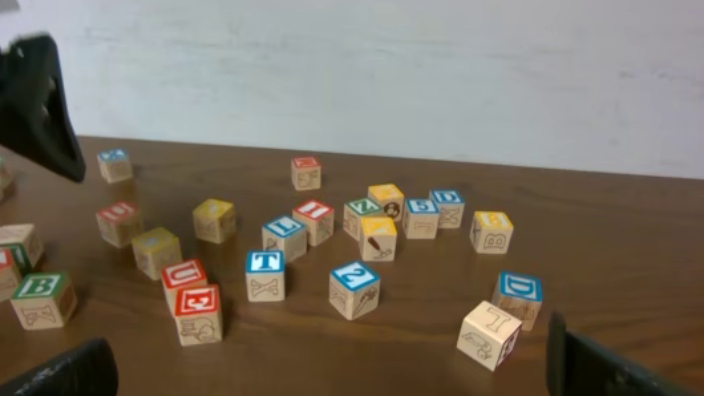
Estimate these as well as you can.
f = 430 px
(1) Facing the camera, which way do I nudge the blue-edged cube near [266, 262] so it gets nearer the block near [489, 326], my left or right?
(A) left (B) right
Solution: A
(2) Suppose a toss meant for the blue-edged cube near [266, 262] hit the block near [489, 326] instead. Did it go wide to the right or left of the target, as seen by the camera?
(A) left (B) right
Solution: B
